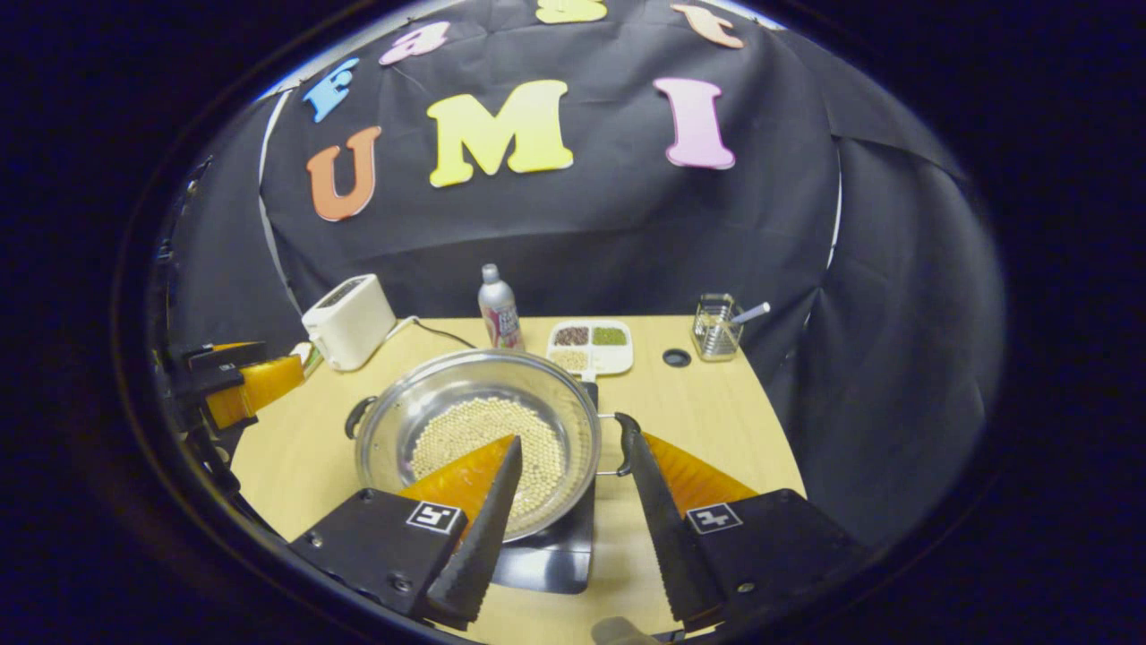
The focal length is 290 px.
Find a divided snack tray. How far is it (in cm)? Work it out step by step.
Pixel: (591, 359)
Edges: (546, 351), (632, 351)
Size in the image = 632 − 546 = 86 px
Real size ≈ 15.3 cm
Depth = focal length × real size / size in the image = 290 × 15.3 / 86 = 51.6 cm
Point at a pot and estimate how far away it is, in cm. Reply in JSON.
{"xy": [511, 374], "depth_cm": 34.0}
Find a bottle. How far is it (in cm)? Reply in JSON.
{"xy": [495, 294], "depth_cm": 43.8}
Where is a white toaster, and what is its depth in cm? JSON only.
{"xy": [347, 323], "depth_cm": 47.0}
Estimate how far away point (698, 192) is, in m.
0.583
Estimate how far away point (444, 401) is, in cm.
33.8
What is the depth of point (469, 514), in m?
0.072
